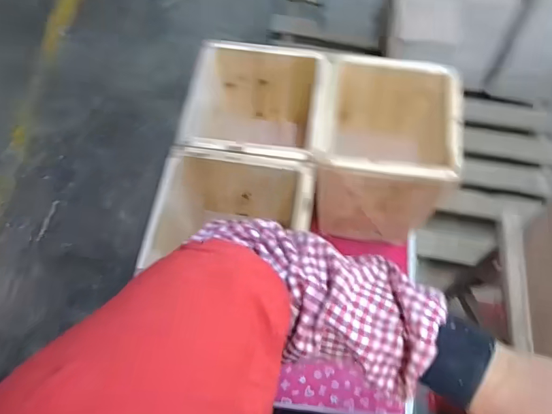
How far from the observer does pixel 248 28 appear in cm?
223.6

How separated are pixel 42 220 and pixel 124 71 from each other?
0.646 meters

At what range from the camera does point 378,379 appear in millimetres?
343

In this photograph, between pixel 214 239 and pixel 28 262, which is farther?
pixel 28 262

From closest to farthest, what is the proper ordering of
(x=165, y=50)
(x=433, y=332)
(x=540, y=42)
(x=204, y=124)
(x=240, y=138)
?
1. (x=433, y=332)
2. (x=204, y=124)
3. (x=240, y=138)
4. (x=540, y=42)
5. (x=165, y=50)

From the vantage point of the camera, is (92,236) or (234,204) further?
(92,236)

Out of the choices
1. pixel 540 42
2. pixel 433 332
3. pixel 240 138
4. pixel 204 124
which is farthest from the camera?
pixel 540 42

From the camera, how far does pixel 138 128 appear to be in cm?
182.8

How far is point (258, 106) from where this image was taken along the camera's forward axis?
98.1cm

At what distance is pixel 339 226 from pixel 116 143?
1.129 meters

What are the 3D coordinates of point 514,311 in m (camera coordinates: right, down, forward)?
(0.415, 0.182, 0.770)

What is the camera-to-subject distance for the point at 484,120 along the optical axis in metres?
1.727

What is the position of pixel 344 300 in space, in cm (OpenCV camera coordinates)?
(5.1, 7.0, 33.7)

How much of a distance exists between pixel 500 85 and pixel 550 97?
0.190 m

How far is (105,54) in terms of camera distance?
179.2cm

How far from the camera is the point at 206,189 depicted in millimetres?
885

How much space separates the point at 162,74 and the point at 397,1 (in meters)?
0.968

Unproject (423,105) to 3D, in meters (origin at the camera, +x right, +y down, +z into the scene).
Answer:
(0.297, -0.205, 0.901)

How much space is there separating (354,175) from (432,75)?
0.860 feet

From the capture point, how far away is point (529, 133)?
1.696 meters

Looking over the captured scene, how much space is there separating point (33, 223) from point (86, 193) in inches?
7.81

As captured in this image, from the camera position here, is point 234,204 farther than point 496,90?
No

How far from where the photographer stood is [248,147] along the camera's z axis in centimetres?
79.0
